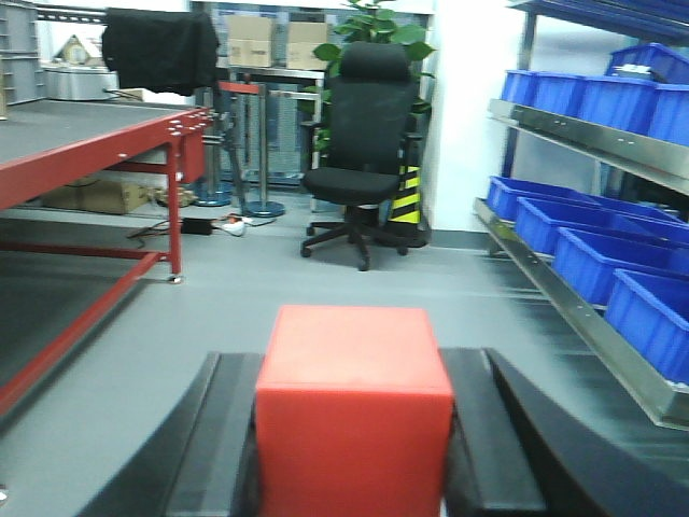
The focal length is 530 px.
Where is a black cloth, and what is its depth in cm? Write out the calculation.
Location: (162, 49)
Edge pixels: (102, 49), (217, 55)
Size in pixels = √((217 - 102)² + (55 - 49)²) = 115 px
Actual size ≈ 51.0 cm
Depth = focal length · actual size / size in pixels = 530 · 51.0 / 115 = 235.0 cm
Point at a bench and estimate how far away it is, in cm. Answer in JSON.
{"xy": [102, 145], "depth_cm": 170.8}
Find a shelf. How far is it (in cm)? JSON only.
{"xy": [581, 135], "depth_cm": 176.6}
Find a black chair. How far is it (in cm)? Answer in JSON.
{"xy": [361, 129], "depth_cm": 302.9}
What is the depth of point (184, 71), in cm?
246.0
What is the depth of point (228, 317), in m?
2.216
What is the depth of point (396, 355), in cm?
9.3
